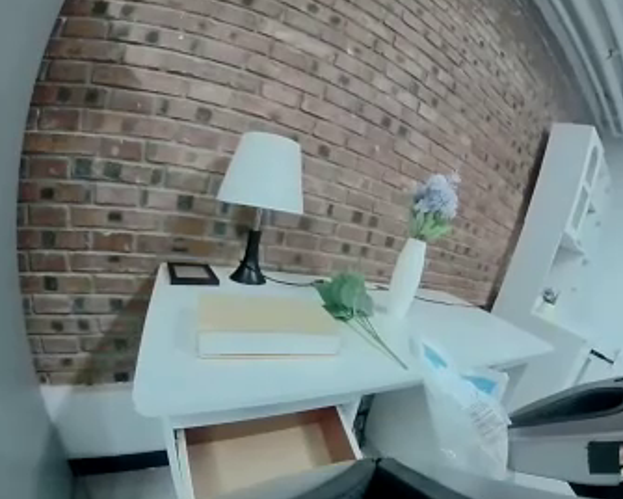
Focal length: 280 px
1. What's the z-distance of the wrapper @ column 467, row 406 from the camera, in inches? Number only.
4.5
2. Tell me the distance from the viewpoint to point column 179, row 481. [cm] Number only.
31.4
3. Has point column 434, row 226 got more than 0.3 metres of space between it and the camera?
Yes
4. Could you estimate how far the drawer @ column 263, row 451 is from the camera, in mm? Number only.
451
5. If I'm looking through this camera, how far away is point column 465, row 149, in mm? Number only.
1206
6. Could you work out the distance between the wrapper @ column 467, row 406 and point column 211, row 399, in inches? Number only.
10.9
